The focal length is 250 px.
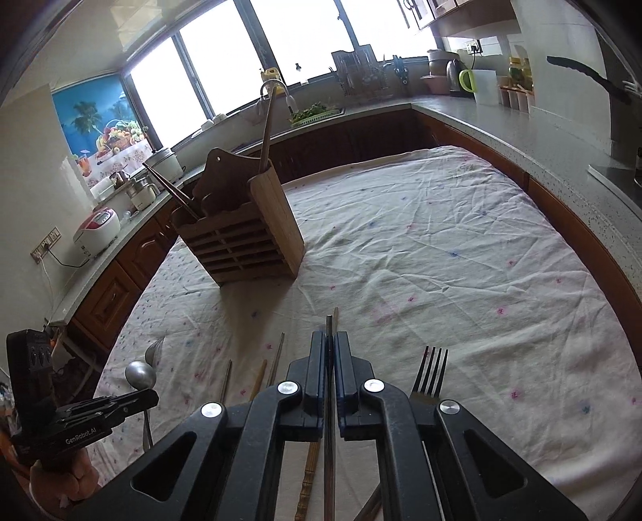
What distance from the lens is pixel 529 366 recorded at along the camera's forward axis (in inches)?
5.53

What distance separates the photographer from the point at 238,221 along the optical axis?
26.8cm

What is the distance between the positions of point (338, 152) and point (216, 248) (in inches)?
42.74

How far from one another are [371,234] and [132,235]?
121.8 centimetres

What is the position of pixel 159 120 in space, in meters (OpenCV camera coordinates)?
(-1.595, -1.473, 1.616)

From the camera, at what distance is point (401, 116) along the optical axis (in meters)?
1.00

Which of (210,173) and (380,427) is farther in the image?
(210,173)

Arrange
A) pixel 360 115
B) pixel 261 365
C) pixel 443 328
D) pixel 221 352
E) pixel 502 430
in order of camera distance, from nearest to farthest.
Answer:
pixel 502 430, pixel 443 328, pixel 261 365, pixel 221 352, pixel 360 115

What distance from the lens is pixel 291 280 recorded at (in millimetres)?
317

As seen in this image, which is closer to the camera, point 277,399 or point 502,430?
point 277,399

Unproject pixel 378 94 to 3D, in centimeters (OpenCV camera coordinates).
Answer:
(33.2, -113.7, 123.0)

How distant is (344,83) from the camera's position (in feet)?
3.93

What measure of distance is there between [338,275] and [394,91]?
5.006ft

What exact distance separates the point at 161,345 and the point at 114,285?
0.89m

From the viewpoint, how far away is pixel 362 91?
123.2cm

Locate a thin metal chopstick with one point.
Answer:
(329, 326)

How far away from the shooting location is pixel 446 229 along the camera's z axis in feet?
0.96

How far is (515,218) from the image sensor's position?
0.26 meters
